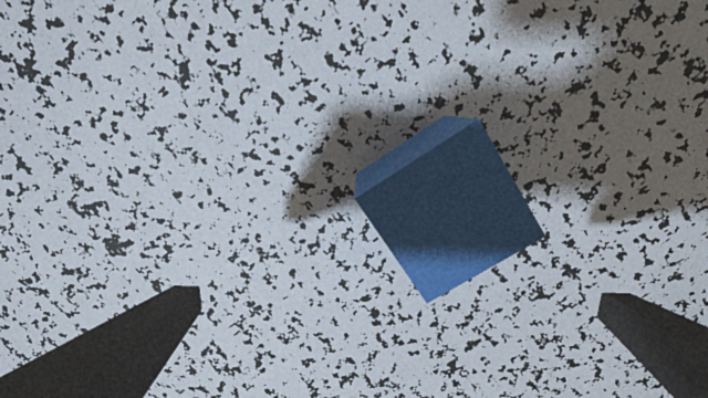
As the crow flies, the spot at pixel (596, 80) to the block at (446, 206) is 77 mm.
The photo places the spot at pixel (596, 80) at a depth of 119 mm.
The distance between the lens and the block at (446, 206) is 93 mm.
Seen from the camera, the spot at pixel (205, 241) lies at a depth of 137 mm.
From where the picture was taken, the spot at pixel (82, 191) is about 133 mm away.
Of the spot at pixel (486, 65) and the spot at pixel (281, 325), the more remote from the camera is the spot at pixel (281, 325).
Measured point to point, the spot at pixel (486, 65) and the spot at pixel (281, 325) are 126 mm apart.
Relative to the camera, the spot at pixel (19, 16) sits at a depth of 118 mm.
